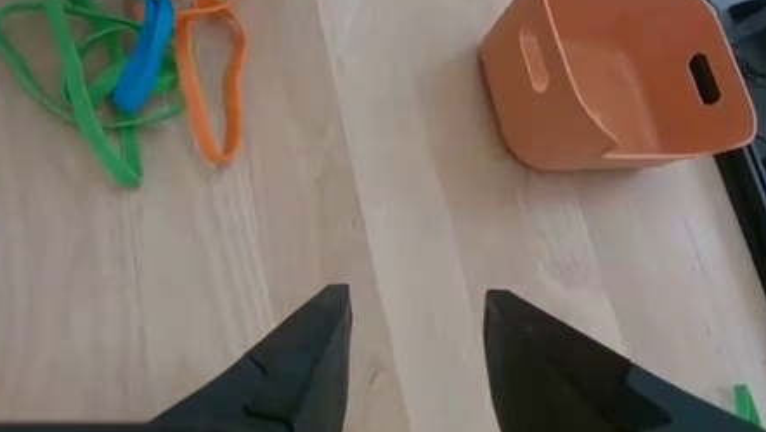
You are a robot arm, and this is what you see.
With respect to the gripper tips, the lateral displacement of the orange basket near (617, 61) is 15.4 cm to the right.
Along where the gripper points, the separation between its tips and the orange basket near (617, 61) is 28.5 cm.
